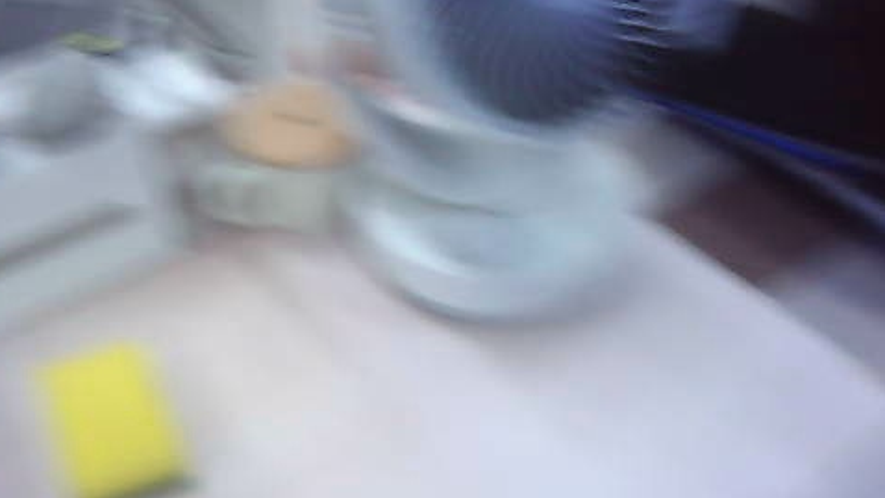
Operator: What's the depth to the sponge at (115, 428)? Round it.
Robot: 50 centimetres
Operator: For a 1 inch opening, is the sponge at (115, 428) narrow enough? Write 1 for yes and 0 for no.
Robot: 0
